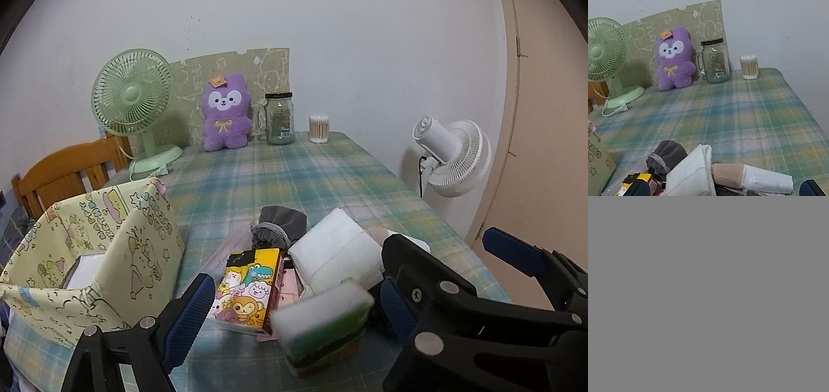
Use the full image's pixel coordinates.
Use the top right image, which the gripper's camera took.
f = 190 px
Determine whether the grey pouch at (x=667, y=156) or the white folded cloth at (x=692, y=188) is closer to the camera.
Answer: the white folded cloth
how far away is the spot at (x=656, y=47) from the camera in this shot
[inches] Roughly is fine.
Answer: approx. 27 in
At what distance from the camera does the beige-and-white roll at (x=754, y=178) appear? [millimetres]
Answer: approx. 187 mm
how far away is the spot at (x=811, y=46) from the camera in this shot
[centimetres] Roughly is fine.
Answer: approx. 65 cm
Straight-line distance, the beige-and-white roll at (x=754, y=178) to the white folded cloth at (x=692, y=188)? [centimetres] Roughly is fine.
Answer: approx. 7 cm
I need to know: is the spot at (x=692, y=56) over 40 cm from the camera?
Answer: yep
